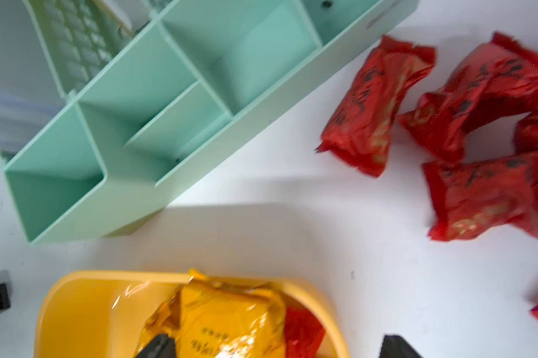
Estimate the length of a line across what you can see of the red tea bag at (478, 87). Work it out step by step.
True size ≈ 4.1 cm
Edge pixels: (459, 65), (504, 116)
Size in the image = √((504 - 459)² + (116 - 65)²) = 68 px
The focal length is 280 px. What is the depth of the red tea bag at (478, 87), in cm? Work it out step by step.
Depth = focal length × true size / size in the image = 280 × 4.1 / 68 = 16.9 cm
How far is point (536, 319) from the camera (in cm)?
18.4
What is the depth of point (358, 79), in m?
0.201
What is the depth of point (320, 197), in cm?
22.9
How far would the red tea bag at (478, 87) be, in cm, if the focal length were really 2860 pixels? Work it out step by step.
Depth = focal length × true size / size in the image = 2860 × 4.1 / 68 = 172.4 cm
